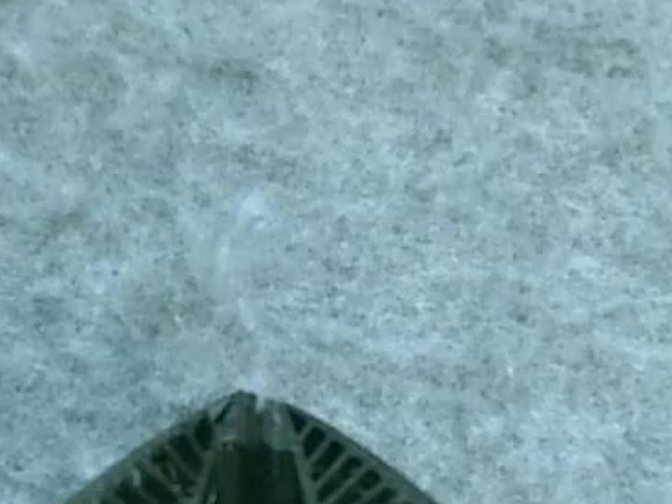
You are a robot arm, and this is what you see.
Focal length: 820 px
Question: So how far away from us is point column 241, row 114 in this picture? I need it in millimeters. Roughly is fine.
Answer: 163 millimeters.

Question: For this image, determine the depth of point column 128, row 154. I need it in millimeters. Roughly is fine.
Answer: 157 millimeters.

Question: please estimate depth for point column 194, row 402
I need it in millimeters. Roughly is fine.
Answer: 146 millimeters.

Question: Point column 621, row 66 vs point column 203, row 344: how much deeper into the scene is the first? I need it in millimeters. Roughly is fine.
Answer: 32 millimeters.

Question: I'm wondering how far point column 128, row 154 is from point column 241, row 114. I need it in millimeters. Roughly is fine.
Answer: 24 millimeters.

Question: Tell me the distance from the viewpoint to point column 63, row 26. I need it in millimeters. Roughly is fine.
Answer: 162 millimeters.

